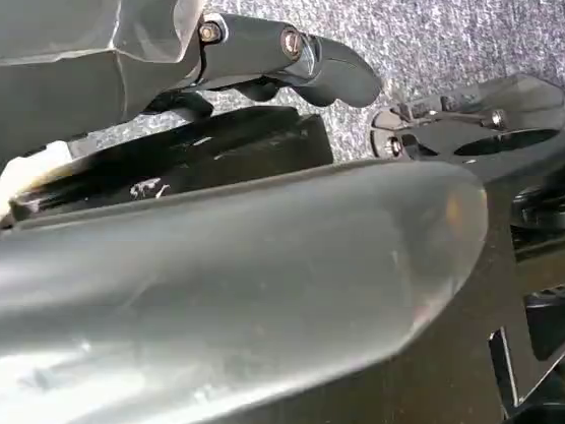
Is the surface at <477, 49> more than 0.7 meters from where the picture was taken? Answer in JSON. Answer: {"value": false}
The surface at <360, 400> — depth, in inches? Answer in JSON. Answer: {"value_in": 5.0}
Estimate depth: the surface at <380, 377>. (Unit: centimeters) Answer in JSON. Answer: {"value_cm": 13.1}
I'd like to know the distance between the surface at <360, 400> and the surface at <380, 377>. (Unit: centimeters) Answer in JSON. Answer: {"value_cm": 0.9}
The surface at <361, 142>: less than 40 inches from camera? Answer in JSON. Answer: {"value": true}
